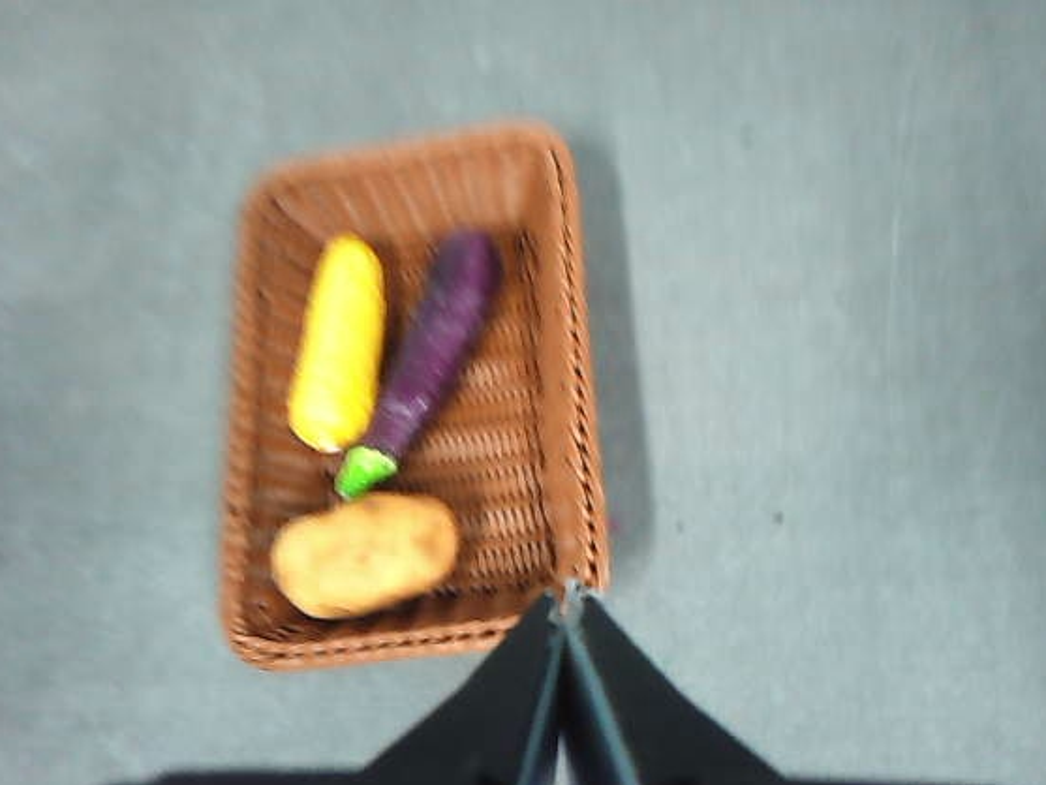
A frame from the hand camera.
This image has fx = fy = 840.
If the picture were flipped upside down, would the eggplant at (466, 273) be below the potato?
yes

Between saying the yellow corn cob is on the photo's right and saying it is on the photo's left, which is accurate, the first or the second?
the second

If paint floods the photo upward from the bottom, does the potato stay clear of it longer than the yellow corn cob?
no

